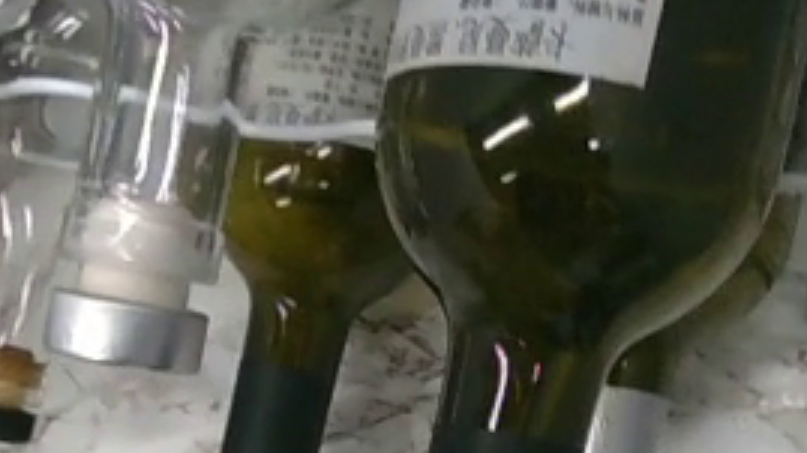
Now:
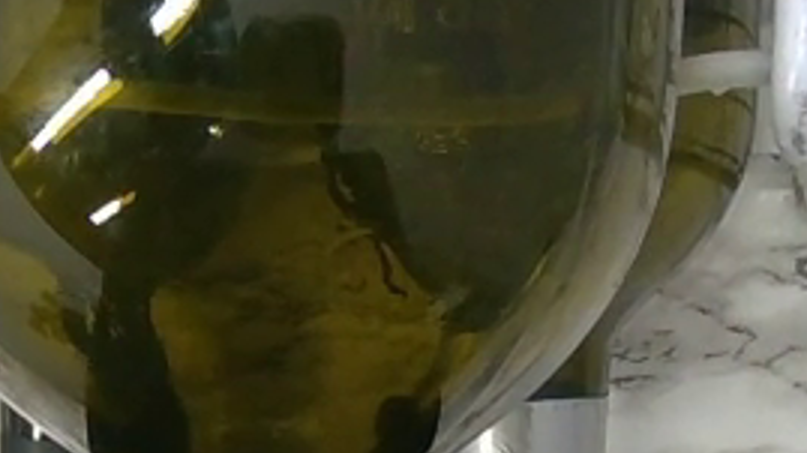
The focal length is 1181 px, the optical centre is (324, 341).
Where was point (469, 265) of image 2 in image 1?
[678, 232]
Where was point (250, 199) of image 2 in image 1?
[599, 178]
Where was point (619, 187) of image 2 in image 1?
[745, 217]
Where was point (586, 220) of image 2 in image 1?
[730, 227]
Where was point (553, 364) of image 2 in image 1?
[692, 304]
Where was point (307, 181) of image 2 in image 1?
[624, 176]
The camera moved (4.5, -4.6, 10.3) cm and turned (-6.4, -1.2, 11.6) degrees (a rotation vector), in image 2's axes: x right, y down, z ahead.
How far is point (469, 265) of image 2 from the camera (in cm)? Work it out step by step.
Same point in image 1: (678, 232)
Lens distortion: small
Corrected for the turn = (678, 232) rotated by (6.4, 1.2, -11.6) degrees = (669, 23)
Parallax in y = 23 - 265 = -242 px
Pixels from centre = 23 - 341 = -318 px
Depth = (focal length * move down - pixels from centre * move ahead) / parallax = (1181 * (-4.6) - (-318) * 10.3) / (-242) = (-5432.6 - (-3275.4)) / (-242) = -2157.2 / (-242) = 8.9 cm
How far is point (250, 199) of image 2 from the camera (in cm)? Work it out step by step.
Same point in image 1: (599, 178)
Lens distortion: small
Corrected for the turn = (599, 178) rotated by (6.4, 1.2, -11.6) degrees = (579, -16)
Parallax in x = 579 - 250 = 329 px
Pixels from centre = 579 - 324 = 255 px
Depth = (focal length * move right - pixels from centre * move ahead) / parallax = (1181 * 4.5 - 255 * 10.3) / 329 = (5314.5 - 2626.5) / 329 = 2688 / 329 = 8.2 cm
